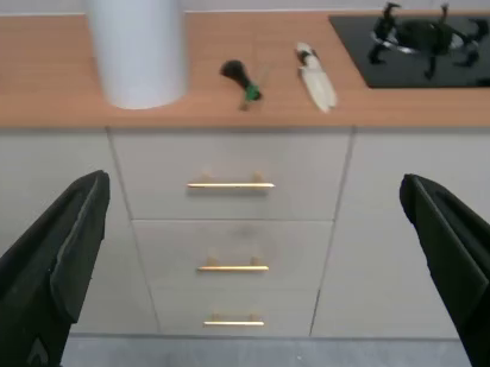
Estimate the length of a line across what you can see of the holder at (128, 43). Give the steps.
Physical span: about 12.9 cm
Edge pixels: (94, 47), (185, 37)
Span in pixels = sqrt((185 - 94)^2 + (47 - 37)^2) = 92 px
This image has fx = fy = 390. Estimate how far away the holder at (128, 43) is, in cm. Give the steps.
Depth = focal length * physical span / span in pixels = 390 * 12.9 / 92 = 54.7 cm
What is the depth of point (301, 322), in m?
0.942
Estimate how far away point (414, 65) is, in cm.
68.0
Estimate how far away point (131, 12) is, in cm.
49.4
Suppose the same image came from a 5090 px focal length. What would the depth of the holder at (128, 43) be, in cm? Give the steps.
Depth = focal length * physical span / span in pixels = 5090 * 12.9 / 92 = 713.7 cm
